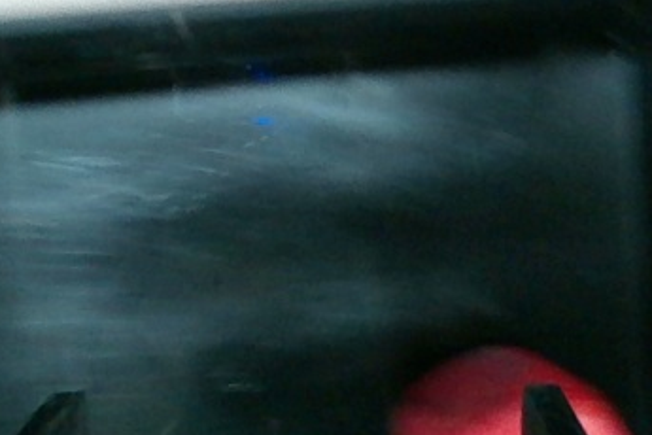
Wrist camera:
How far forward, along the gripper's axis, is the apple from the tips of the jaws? 2.0 inches.
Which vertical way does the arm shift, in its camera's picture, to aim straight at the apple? Down.
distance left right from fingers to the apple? Right by 1.6 inches.
